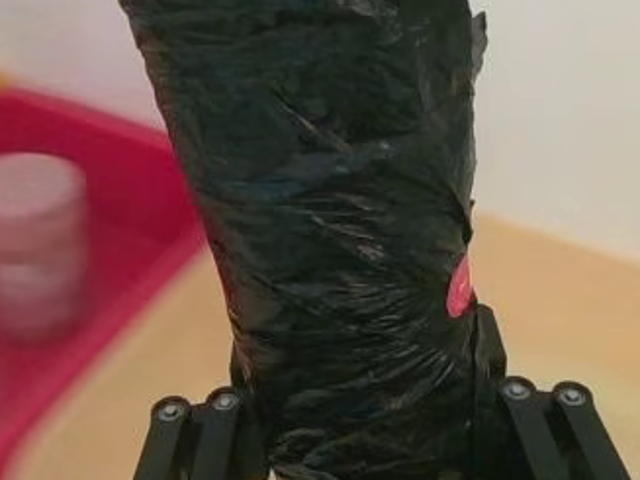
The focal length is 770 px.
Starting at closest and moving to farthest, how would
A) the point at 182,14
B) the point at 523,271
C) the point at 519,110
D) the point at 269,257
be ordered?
the point at 182,14, the point at 269,257, the point at 519,110, the point at 523,271

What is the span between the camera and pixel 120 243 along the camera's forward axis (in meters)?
0.428

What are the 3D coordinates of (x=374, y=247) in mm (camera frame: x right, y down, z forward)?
(8, 1, 114)

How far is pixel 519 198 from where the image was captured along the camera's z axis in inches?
14.03

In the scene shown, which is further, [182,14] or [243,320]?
[243,320]

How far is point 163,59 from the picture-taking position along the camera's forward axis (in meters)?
0.100

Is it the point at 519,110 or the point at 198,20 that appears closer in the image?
the point at 198,20

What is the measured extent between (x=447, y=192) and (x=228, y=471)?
0.061 m

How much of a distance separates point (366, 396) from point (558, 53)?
0.742ft

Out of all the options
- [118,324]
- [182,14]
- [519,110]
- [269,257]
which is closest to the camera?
[182,14]

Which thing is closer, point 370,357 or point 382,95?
point 382,95

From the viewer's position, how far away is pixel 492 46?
0.322 meters

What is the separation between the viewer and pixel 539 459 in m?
0.135

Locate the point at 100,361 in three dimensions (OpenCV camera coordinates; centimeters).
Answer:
(-7.9, 4.3, 28.4)

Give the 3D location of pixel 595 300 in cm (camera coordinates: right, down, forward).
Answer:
(12.8, 2.8, 35.7)

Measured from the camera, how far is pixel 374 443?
136mm

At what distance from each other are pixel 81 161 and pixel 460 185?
1.142 ft

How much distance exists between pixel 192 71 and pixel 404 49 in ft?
0.091

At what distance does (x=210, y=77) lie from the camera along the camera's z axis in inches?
3.90

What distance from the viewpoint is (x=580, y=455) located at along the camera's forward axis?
138 millimetres

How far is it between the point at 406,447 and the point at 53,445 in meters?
0.169

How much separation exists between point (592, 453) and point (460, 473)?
0.024 meters

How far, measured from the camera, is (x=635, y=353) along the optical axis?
0.363 meters
